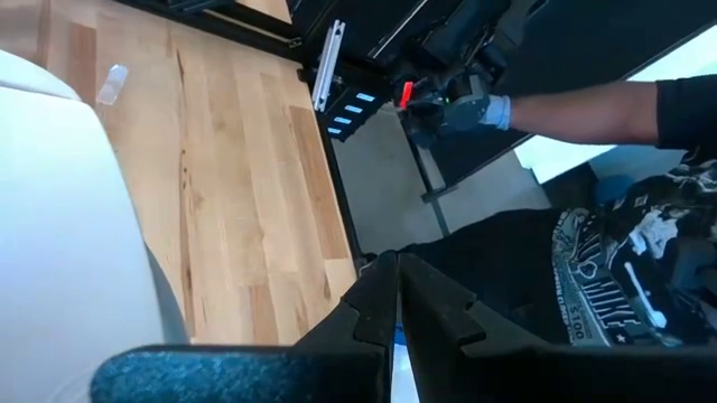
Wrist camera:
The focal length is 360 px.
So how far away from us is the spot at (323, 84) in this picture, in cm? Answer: Relative to the camera, the spot at (323, 84) sits at a depth of 64.6 cm.
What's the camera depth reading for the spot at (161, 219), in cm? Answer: Measured from the camera, the spot at (161, 219) is 39.9 cm away.
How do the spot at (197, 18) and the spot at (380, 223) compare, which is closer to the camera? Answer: The spot at (197, 18) and the spot at (380, 223) differ in depth, and the closer of them is the spot at (197, 18).
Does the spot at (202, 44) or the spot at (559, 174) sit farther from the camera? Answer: Out of the spot at (202, 44) and the spot at (559, 174), the one further from the camera is the spot at (559, 174).
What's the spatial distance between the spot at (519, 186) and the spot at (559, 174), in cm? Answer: The direct distance between the spot at (519, 186) and the spot at (559, 174) works out to 54.1 cm.
